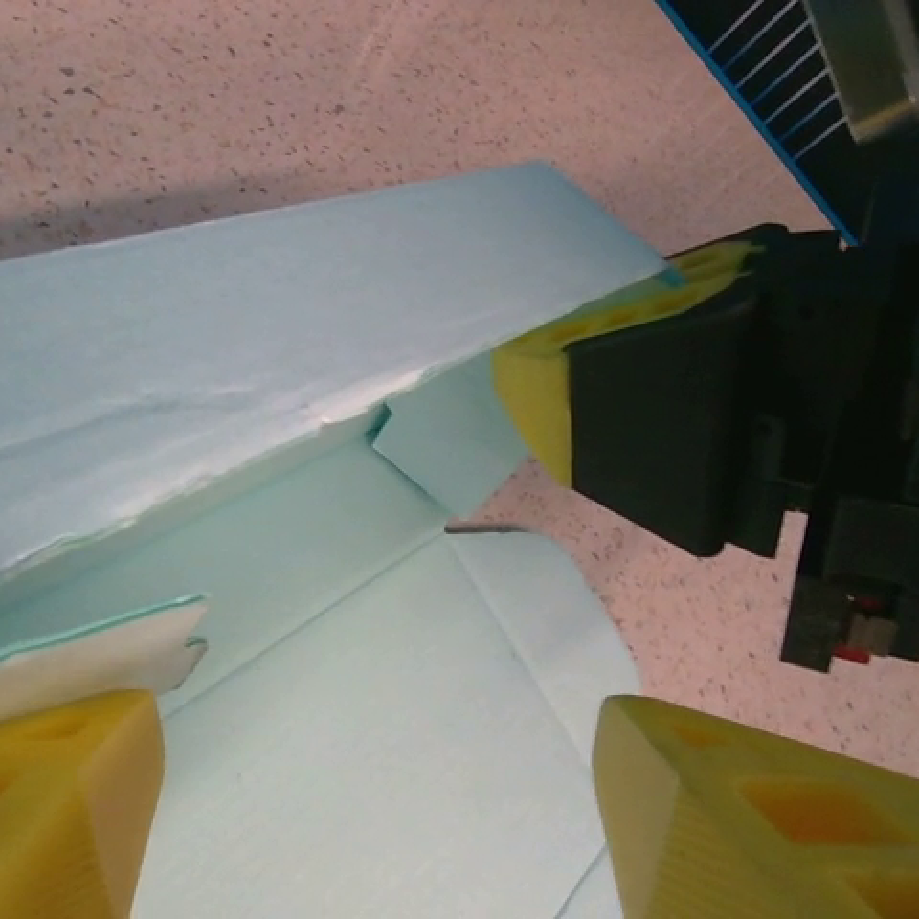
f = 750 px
Input: How should I move, left or right, to get my gripper in line with the pale teal paper box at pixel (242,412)? Answer in JSON.
Output: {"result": "left"}
Input: What depth does the camera see the pale teal paper box at in millimeters? Answer in JSON.
Output: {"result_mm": 93}
